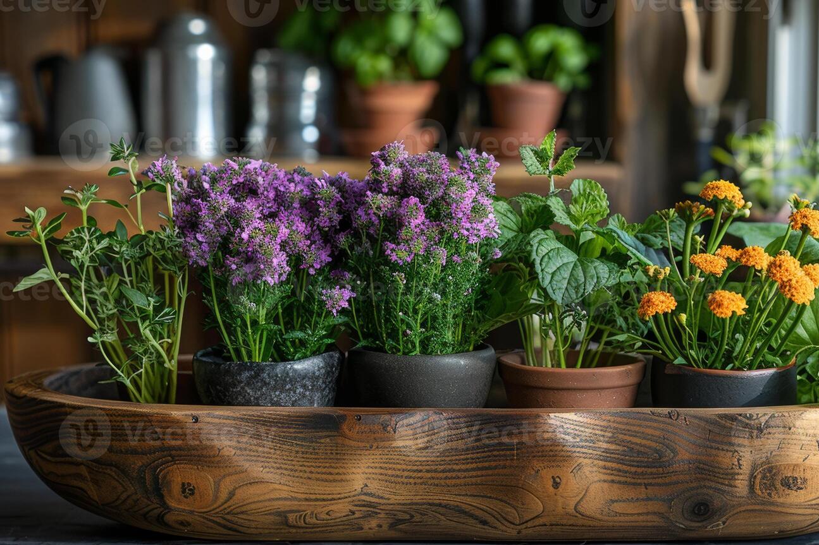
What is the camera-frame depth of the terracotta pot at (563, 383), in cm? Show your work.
Edge pixels: (499, 376), (644, 376)
Physical size parallel to the image plane ≈ 11.3 cm
Apparent size = 644 − 499 = 145 px
Focal length ≈ 2210 px
Depth = focal length × physical size / apparent size = 2210 × 11.3 / 145 = 172.2 cm
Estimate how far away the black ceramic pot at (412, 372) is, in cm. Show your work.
Edge pixels: (347, 376), (494, 376)
Physical size parallel to the image plane ≈ 11.4 cm
Apparent size = 494 − 347 = 147 px
Depth = focal length × physical size / apparent size = 2210 × 11.4 / 147 = 171.4 cm
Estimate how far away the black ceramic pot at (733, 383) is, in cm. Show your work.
Edge pixels: (651, 382), (797, 382)
Physical size parallel to the image plane ≈ 11.2 cm
Apparent size = 797 − 651 = 146 px
Depth = focal length × physical size / apparent size = 2210 × 11.2 / 146 = 169.5 cm
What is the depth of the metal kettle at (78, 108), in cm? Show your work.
Edge pixels: (57, 54), (86, 169)
Physical size parallel to the image plane ≈ 19.5 cm
Apparent size = √((86 − 57)² + (169 − 54)²) = 119 px
Depth = focal length × physical size / apparent size = 2210 × 19.5 / 119 = 362.1 cm
